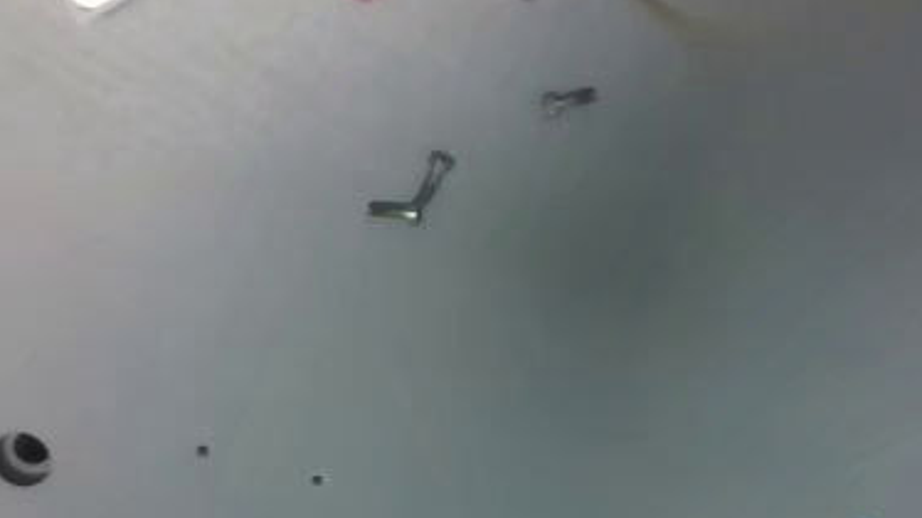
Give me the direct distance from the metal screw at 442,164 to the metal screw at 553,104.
It's about 1.4 in.
